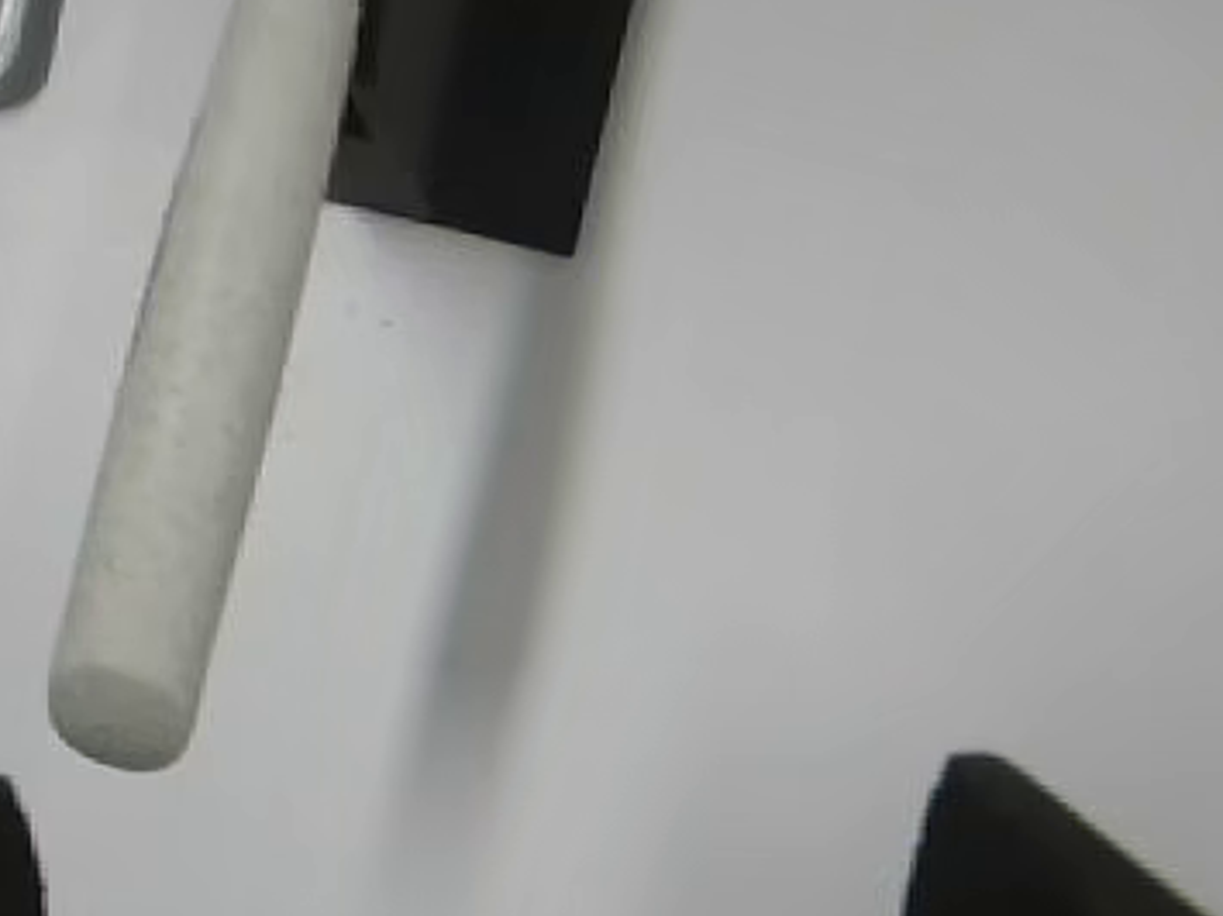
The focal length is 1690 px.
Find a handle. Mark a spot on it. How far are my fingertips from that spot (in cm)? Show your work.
Where the fingertips would meet: pixel (479, 904), depth: about 12.1 cm
Handle: pixel (201, 380), depth: about 20.2 cm
Ahead = object depth - fingertip depth = 20.2 - 12.1 = 8.1 cm
Right of the fingertips: about -3.4 cm
Down from the fingertips: about -4.6 cm
Total distance = sqrt(ahead^2 + right^2 + down^2) = sqrt(8.1^2 + (-3.4)^2 + (-4.6)^2) = 9.9 cm
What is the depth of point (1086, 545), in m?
0.345
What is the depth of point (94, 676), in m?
0.204
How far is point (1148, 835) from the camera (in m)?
0.347
